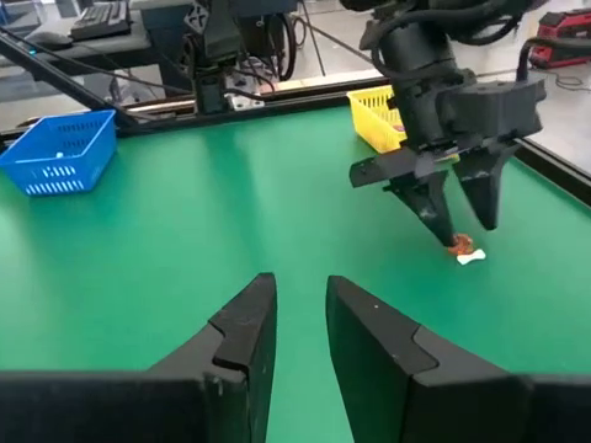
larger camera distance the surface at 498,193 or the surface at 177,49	surface at 177,49
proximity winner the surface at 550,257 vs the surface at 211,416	surface at 211,416
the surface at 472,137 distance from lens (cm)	34.5
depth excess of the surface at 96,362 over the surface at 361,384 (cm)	20.2
